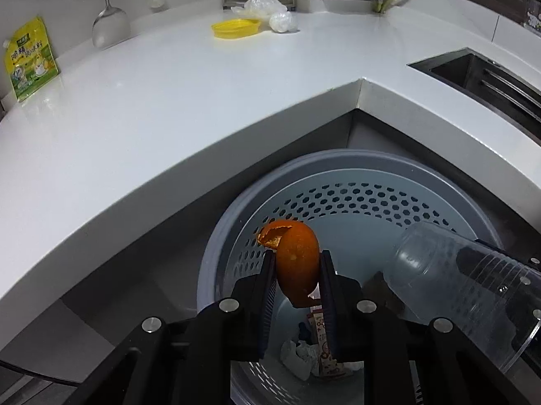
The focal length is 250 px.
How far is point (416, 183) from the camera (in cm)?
24.5
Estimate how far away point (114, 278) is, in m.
0.145
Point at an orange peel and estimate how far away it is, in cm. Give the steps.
Position in the image: (294, 262)
Opposite edges: (277, 220), (312, 291)
Span in pixels = sqrt((312 - 277)**2 + (291 - 220)**2) = 79 px
Actual span ~ 3.8 cm
Depth = focal length * actual span / span in pixels = 250 * 3.8 / 79 = 12.0 cm
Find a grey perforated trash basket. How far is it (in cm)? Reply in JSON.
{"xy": [350, 202], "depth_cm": 29.0}
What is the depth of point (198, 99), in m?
0.187
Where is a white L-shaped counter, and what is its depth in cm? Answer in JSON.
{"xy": [172, 94], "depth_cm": 19.5}
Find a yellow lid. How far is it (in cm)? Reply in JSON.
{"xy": [235, 28], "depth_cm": 30.4}
